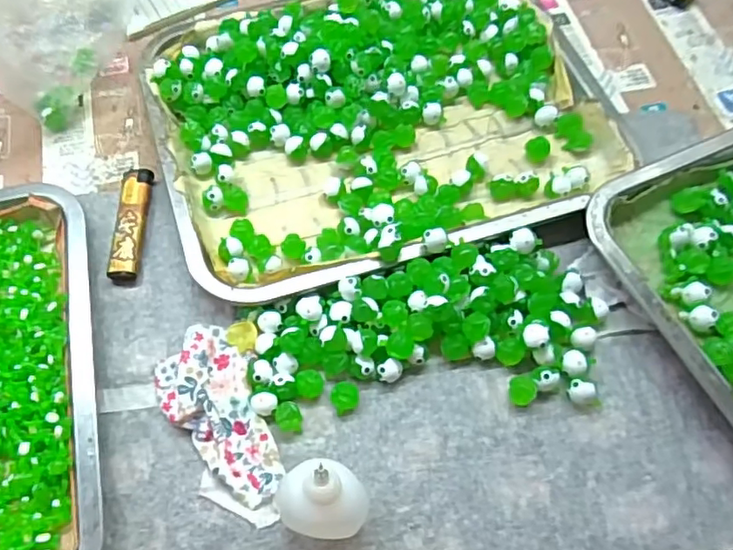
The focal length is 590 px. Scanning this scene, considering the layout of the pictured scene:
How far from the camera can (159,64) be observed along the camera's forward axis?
413mm

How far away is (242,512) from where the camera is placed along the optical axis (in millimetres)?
303

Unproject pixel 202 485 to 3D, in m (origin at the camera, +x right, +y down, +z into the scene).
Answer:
(-0.088, 0.114, 0.307)

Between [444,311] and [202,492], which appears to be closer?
[202,492]

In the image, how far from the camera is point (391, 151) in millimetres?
422

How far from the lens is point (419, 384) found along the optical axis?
347 mm

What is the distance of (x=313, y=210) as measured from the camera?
1.302 ft

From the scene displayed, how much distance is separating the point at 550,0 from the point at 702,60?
12.2 cm

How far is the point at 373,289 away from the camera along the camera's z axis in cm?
34.9

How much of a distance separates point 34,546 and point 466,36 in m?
0.44

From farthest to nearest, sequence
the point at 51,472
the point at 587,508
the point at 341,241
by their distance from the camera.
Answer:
the point at 341,241
the point at 587,508
the point at 51,472

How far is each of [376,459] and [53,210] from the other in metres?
0.26

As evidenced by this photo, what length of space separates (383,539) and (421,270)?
0.15 meters

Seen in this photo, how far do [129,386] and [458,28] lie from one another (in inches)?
13.70

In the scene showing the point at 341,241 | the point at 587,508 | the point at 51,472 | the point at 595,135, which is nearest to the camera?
the point at 51,472

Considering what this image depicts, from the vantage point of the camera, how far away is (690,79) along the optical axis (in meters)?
0.47

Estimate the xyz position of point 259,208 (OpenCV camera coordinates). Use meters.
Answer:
(-0.072, -0.044, 0.394)

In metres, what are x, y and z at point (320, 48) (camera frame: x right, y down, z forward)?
(-0.034, -0.157, 0.422)

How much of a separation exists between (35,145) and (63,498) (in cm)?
25.3

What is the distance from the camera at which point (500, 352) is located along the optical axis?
0.35 m

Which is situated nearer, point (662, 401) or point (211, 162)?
point (662, 401)

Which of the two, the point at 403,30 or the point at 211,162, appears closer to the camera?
the point at 211,162

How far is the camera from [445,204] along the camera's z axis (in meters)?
0.39
